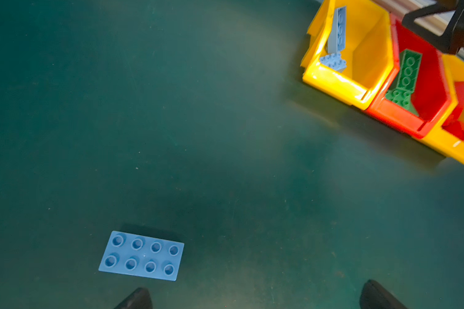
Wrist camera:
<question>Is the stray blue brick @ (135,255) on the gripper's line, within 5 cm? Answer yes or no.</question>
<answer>No.</answer>
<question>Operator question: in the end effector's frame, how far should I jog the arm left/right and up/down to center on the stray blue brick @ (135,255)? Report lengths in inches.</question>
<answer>4.0 in left; 2.2 in down.</answer>
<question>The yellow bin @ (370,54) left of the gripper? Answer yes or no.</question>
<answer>No.</answer>
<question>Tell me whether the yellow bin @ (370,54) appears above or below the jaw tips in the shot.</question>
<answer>Above.</answer>
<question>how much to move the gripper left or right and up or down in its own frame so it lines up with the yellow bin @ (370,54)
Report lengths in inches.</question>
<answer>8.6 in right; 3.9 in up.</answer>
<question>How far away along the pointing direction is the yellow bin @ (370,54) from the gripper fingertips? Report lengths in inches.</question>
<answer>Around 13.9 in.</answer>
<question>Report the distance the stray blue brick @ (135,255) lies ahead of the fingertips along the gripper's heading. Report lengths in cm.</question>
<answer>Around 7.4 cm.</answer>
